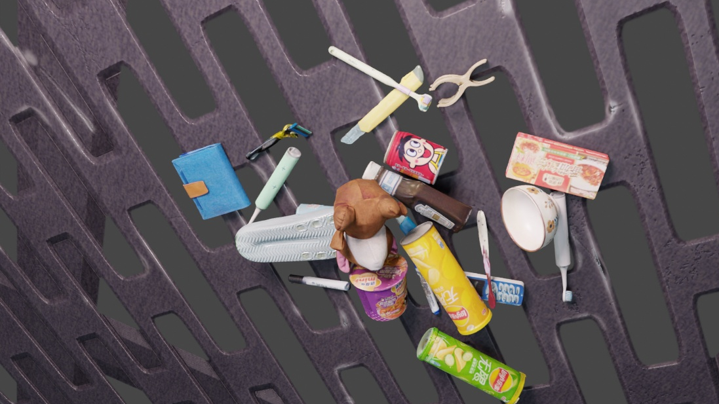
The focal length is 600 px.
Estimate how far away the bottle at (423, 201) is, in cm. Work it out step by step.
Edge pixels: (364, 170), (466, 221)
True span parallel to the image plane ≈ 20.0 cm
Span in the image = √((466 − 364)² + (221 − 170)²) = 114 px
Distance = focal length × true span / span in the image = 600 × 20.0 / 114 = 105.3 cm
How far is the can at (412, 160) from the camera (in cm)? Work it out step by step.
Edge pixels: (388, 145), (441, 166)
True span parallel to the image plane ≈ 9.6 cm
Span in the image = √((441 − 388)² + (166 − 145)²) = 57 px
Distance = focal length × true span / span in the image = 600 × 9.6 / 57 = 101.1 cm
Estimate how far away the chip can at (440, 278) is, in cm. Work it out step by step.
Edge pixels: (414, 229), (481, 330)
True span parallel to the image plane ≈ 22.1 cm
Span in the image = √((481 − 414)² + (330 − 229)²) = 121 px
Distance = focal length × true span / span in the image = 600 × 22.1 / 121 = 109.6 cm
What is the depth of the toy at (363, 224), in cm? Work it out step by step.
Edge pixels: (369, 179), (369, 269)
True span parallel to the image plane ≈ 15.5 cm
Span in the image = 269 − 179 = 90 px
Distance = focal length × true span / span in the image = 600 × 15.5 / 90 = 103.3 cm
